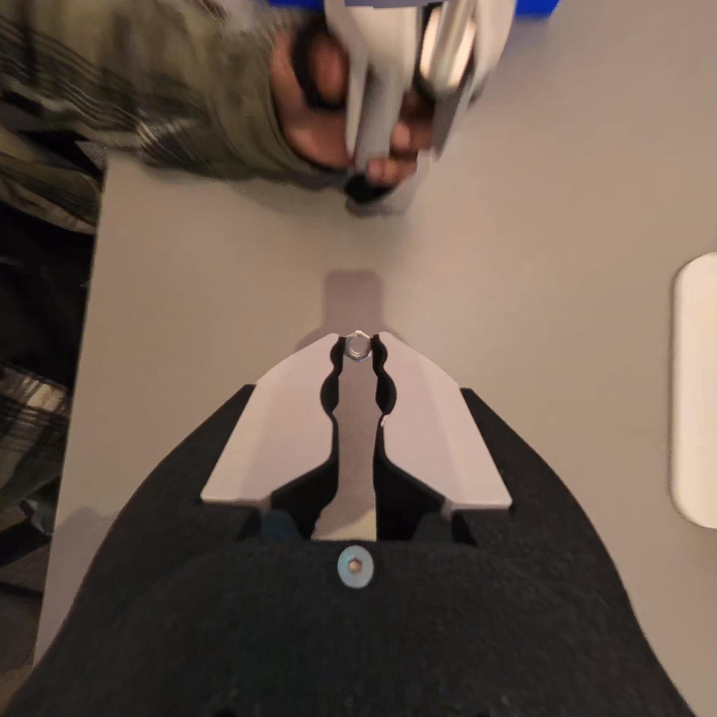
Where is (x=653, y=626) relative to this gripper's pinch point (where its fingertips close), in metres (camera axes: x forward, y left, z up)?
(0.100, -0.238, -0.226)

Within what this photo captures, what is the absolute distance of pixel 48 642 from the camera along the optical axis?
0.25 meters

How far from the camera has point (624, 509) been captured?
25.0 cm

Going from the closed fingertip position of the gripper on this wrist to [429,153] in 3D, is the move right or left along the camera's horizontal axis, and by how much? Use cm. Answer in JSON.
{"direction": "right", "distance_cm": 6.4}

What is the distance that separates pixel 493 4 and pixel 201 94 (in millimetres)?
208

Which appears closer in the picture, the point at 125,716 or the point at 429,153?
the point at 125,716

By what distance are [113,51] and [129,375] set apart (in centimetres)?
24.1

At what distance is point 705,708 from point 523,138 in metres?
0.49

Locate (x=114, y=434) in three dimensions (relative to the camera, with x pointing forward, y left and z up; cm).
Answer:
(26.2, 21.3, -6.7)

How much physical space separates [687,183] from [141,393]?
0.52m

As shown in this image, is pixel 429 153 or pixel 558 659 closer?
pixel 558 659

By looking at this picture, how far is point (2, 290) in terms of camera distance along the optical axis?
0.835 ft

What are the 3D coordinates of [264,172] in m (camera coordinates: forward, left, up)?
(0.276, 0.086, 0.171)

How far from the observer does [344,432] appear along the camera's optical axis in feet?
0.85

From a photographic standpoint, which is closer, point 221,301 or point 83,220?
point 221,301

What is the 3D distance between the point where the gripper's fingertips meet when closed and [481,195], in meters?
0.22

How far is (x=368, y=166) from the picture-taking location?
19.5 cm

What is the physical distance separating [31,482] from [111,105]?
349 mm

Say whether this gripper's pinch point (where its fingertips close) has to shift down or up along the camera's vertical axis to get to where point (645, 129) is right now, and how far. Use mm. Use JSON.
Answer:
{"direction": "up", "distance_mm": 197}

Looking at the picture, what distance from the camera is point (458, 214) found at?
0.885 ft

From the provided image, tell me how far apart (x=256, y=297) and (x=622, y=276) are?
0.32 meters

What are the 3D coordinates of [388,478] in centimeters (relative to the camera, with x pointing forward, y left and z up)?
(7.0, -0.7, -2.8)

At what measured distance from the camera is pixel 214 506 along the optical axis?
0.06 metres

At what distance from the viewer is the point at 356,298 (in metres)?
0.27

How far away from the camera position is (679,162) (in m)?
0.27
